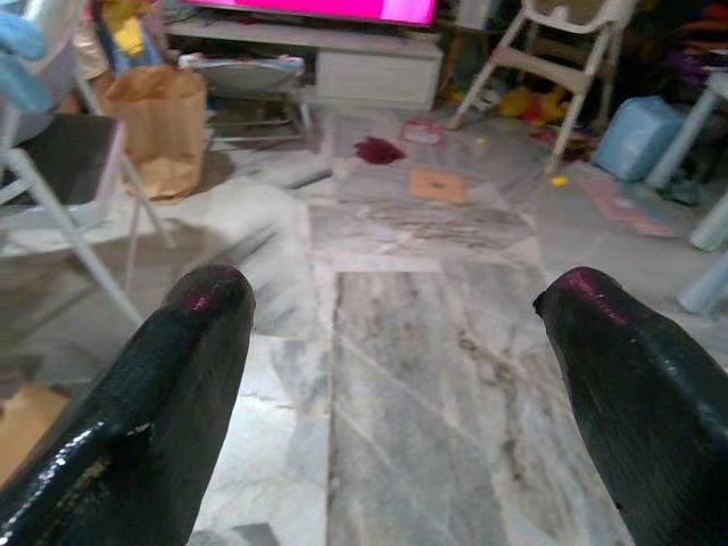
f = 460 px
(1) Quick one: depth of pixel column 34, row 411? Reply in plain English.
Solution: The scene depth at pixel column 34, row 411 is 83.0 cm.
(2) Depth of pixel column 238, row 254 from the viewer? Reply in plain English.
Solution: From the viewpoint of this photo, pixel column 238, row 254 is 132.6 cm away.
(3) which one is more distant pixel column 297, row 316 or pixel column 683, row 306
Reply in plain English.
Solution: In this photo, of pixel column 297, row 316 and pixel column 683, row 306, the more distant one is pixel column 683, row 306.
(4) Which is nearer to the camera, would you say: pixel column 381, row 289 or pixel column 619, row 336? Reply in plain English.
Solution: Comparing pixel column 381, row 289 and pixel column 619, row 336, the smaller distance from the camera belongs to pixel column 619, row 336.
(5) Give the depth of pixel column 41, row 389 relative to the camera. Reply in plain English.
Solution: Pixel column 41, row 389 has a depth from the camera of 85.6 cm.
